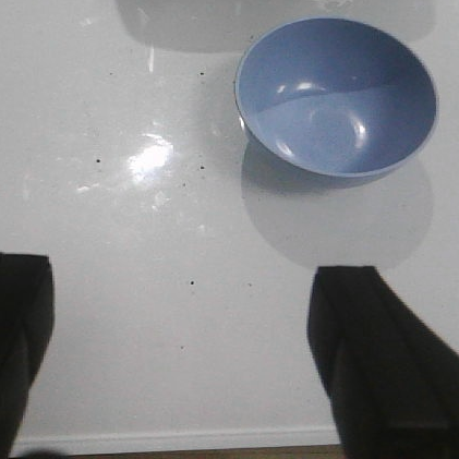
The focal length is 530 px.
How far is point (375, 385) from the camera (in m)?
0.077
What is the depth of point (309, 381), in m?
0.322
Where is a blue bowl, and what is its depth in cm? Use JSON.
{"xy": [337, 98], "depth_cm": 41.6}
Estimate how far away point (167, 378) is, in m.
0.323
